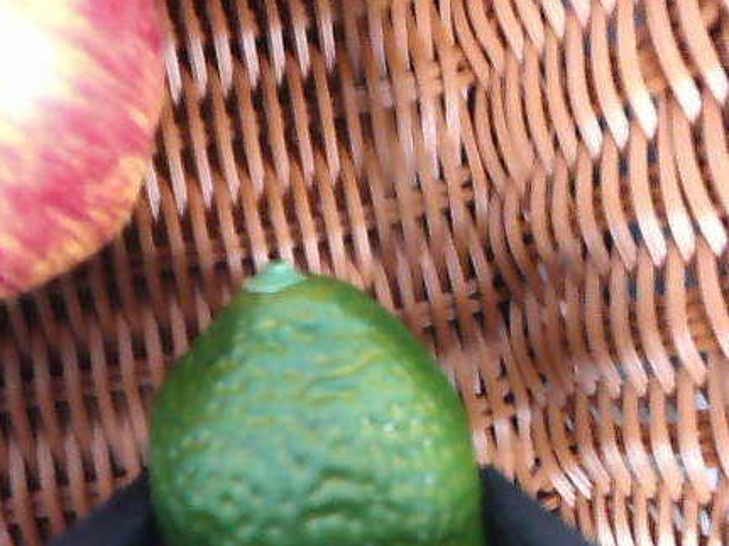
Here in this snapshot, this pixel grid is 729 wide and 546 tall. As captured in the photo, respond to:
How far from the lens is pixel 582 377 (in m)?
0.148

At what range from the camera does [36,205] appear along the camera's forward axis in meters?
0.098

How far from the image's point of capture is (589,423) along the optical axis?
150 mm

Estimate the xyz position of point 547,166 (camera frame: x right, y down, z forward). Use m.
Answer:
(0.034, -0.020, 0.147)

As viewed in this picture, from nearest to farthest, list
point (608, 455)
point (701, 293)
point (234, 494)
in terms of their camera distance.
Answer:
point (234, 494), point (701, 293), point (608, 455)

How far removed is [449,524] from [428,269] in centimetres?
7.2

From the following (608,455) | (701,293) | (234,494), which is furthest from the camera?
(608,455)

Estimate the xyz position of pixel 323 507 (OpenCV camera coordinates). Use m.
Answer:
(-0.005, 0.028, 0.092)

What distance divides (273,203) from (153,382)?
4.4 centimetres

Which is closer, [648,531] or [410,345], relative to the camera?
[410,345]

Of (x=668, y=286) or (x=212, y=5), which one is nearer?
(x=668, y=286)

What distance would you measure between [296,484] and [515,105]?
0.091 meters

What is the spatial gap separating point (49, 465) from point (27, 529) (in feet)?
0.043

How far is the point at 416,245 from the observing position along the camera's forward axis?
16.1 cm

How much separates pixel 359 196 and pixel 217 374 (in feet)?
0.220

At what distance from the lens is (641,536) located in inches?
5.64

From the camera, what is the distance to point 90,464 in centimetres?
15.1

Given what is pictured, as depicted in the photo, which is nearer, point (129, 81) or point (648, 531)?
point (129, 81)

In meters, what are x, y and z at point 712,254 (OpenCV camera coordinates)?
(0.053, -0.003, 0.122)

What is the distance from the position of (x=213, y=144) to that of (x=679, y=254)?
0.089 m

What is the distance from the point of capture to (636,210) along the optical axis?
0.433ft

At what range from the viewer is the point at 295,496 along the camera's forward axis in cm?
9.2

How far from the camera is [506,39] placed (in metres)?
0.153
